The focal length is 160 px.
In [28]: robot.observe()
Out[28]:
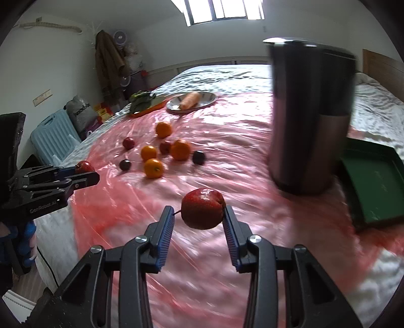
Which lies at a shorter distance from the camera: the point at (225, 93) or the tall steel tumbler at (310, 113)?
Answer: tall steel tumbler at (310, 113)
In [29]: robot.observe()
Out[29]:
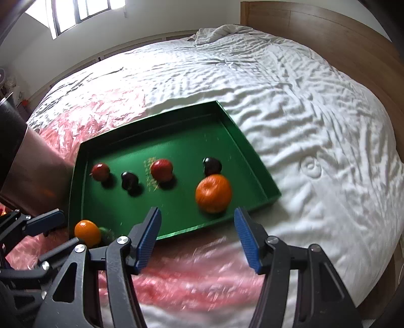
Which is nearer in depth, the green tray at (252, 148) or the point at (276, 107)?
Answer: green tray at (252, 148)
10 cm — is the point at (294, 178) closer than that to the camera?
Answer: no
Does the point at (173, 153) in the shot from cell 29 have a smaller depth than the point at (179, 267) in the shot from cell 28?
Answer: no
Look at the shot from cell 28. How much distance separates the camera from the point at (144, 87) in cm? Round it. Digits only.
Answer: 203
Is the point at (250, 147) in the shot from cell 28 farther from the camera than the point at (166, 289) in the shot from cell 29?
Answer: yes
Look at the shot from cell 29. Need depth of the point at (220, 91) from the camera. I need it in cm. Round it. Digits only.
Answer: 35
